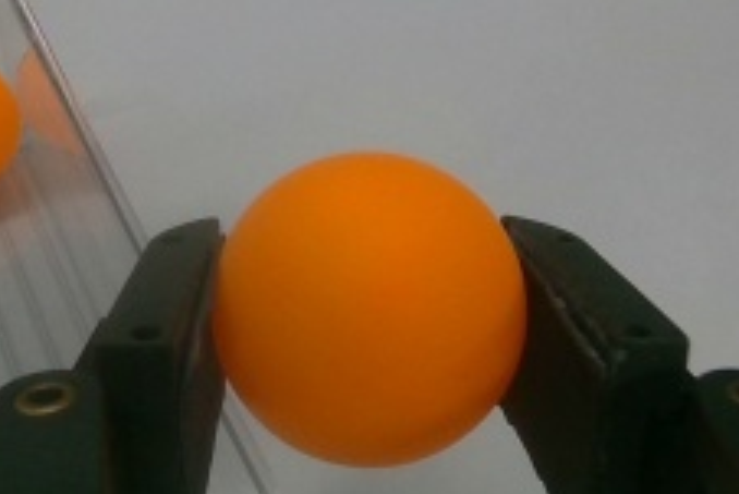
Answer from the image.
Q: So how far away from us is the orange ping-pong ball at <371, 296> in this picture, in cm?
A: 6.7
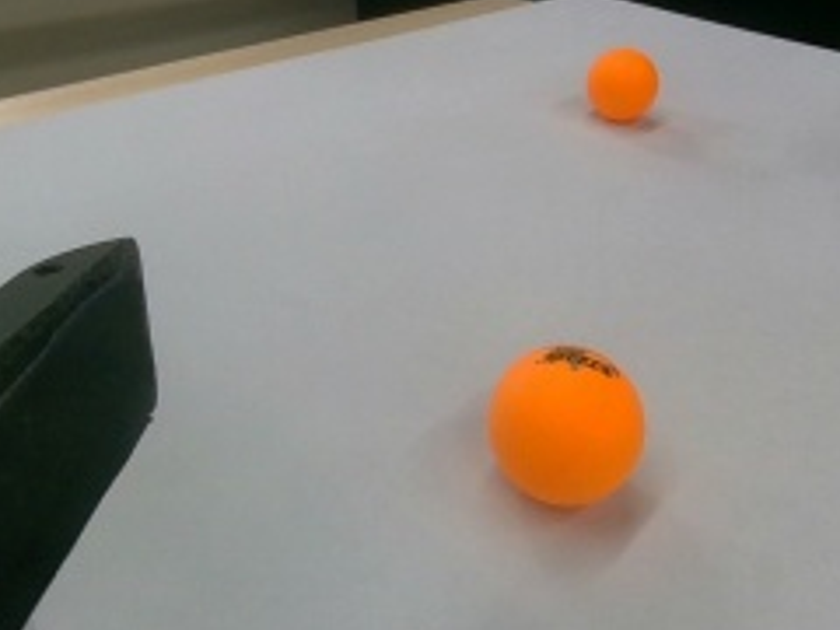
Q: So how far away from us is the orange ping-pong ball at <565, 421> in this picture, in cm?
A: 18.1
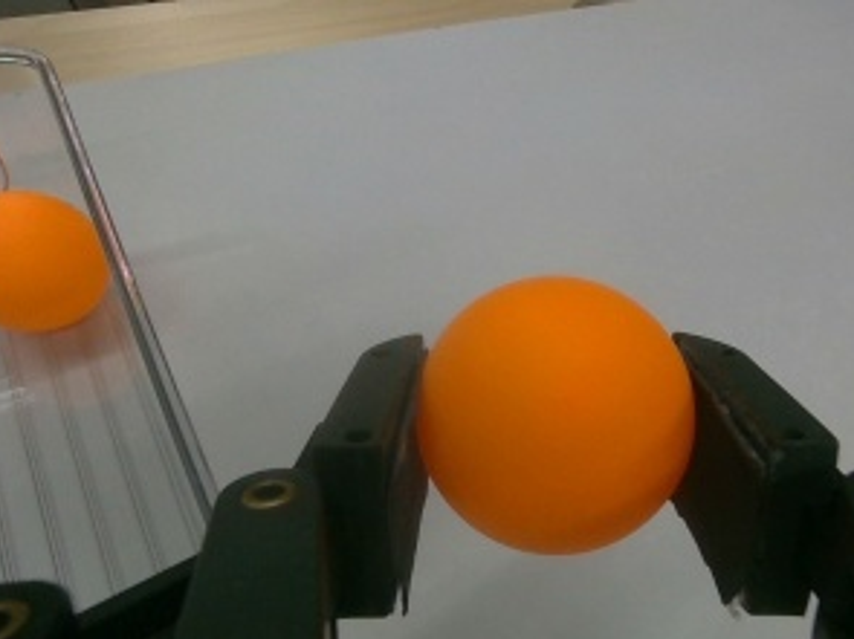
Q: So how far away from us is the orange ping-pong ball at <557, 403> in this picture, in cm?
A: 6.7
